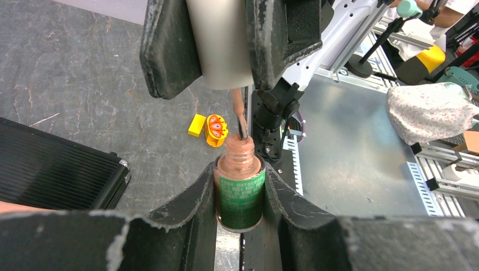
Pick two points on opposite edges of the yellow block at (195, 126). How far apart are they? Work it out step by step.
Actual size ≈ 5.1 cm
Edge pixels: (192, 136), (201, 115)
Size in the image = √((201 - 192)² + (136 - 115)²) = 23 px
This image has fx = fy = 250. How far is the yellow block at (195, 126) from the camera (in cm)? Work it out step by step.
Distance = focal length · actual size / size in the image = 250 · 5.1 / 23 = 55.4 cm
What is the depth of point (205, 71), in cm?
8.4
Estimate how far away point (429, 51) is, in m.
2.492
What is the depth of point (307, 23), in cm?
11.6
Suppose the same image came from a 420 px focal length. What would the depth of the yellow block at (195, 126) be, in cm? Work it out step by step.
Distance = focal length · actual size / size in the image = 420 · 5.1 / 23 = 93.1 cm
